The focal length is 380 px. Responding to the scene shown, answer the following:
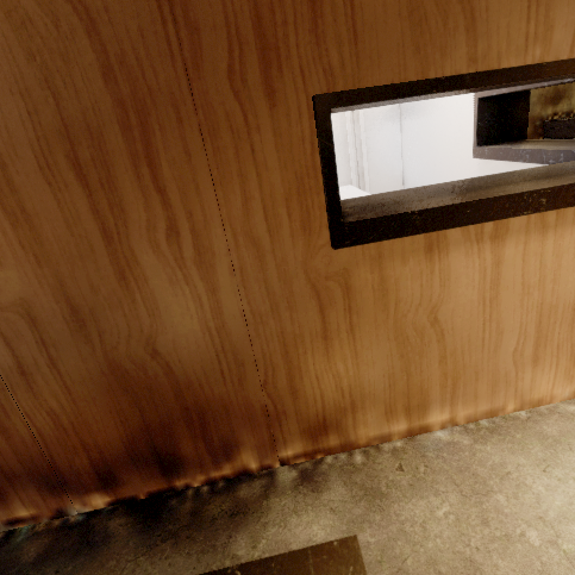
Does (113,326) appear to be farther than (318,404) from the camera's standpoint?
No

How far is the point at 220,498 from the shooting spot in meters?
1.84

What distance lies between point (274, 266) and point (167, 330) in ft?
1.70

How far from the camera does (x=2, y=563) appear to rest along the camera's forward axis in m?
1.75

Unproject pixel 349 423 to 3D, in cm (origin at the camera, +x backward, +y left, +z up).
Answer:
(-188, -32, -68)

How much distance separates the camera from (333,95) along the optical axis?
1.31 metres

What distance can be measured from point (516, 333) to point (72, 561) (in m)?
2.26

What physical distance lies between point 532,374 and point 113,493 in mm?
2184

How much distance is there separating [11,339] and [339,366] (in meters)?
1.34

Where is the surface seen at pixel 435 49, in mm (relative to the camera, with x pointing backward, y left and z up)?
(-1322, -524, 838)

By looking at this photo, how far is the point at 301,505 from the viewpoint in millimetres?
1713

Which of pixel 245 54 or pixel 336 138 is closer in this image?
pixel 245 54

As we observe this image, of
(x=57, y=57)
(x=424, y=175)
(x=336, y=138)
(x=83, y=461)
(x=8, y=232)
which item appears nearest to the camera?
(x=57, y=57)

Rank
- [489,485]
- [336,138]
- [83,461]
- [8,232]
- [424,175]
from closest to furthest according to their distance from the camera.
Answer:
[8,232], [489,485], [83,461], [424,175], [336,138]

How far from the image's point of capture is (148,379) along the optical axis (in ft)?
5.54

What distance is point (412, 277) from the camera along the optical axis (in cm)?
163

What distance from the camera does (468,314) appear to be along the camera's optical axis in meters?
1.72

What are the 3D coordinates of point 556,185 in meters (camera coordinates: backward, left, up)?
(-1.49, -1.11, 0.42)

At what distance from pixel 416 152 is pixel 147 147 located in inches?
166

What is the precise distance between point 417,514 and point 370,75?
1744 millimetres

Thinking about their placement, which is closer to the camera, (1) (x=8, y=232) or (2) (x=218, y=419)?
(1) (x=8, y=232)

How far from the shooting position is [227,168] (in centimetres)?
141

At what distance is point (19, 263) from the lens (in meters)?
1.47
